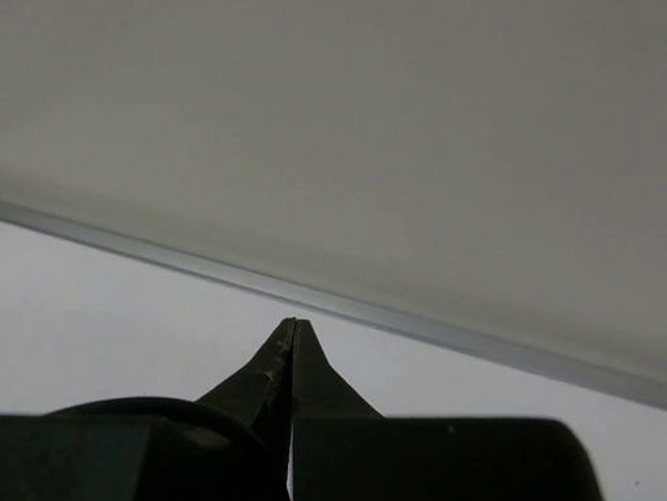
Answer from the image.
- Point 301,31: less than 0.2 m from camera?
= Nope
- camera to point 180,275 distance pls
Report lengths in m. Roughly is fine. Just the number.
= 0.54
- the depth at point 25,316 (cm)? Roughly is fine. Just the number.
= 49
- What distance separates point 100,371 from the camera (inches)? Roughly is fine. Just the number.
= 18
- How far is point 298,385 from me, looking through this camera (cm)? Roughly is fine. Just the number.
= 9
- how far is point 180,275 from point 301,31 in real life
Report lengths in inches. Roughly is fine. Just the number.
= 12
